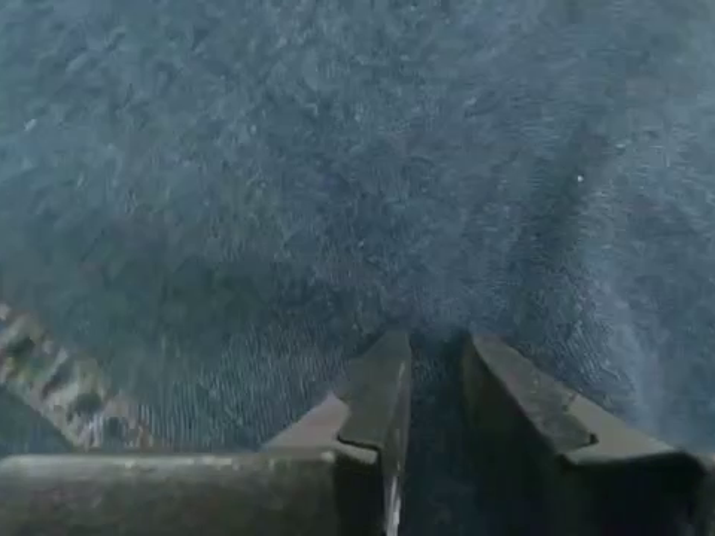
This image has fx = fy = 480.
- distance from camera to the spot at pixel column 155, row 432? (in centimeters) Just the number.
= 9.5
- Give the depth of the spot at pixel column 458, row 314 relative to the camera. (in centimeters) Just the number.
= 10.7
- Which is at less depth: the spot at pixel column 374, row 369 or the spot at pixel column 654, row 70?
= spot at pixel column 374, row 369
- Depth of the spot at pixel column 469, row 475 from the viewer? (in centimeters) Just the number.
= 9.9
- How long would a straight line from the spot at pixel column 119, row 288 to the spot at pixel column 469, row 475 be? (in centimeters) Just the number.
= 8.3
